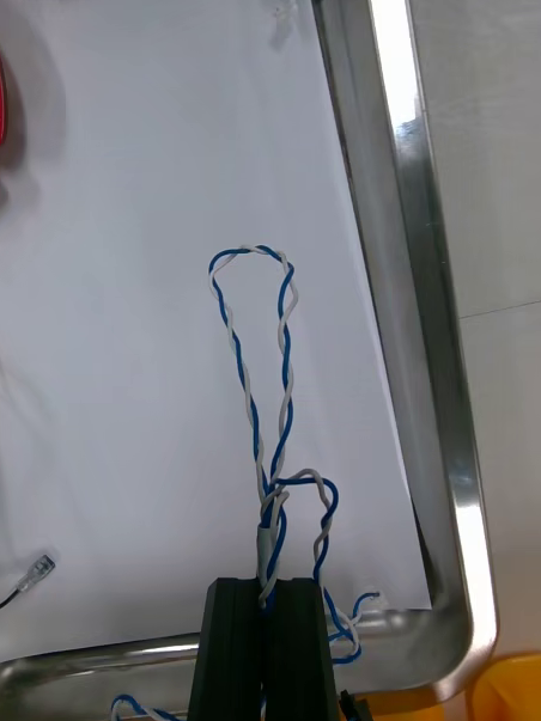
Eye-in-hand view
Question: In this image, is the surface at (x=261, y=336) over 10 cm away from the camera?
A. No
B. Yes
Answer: B

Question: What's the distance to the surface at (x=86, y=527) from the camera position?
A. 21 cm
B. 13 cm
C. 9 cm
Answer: A

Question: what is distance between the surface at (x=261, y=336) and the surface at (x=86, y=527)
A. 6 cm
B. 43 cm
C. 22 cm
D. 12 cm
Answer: D

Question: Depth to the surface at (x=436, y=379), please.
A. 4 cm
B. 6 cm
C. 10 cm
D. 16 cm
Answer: D

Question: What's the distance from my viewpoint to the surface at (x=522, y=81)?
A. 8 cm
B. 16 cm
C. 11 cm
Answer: B

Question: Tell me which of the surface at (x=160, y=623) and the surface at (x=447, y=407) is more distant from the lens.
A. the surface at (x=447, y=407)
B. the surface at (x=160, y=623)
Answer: B

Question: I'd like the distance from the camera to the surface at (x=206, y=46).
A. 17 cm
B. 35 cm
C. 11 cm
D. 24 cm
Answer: A

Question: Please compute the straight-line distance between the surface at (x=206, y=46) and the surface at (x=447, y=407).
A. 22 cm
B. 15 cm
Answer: B

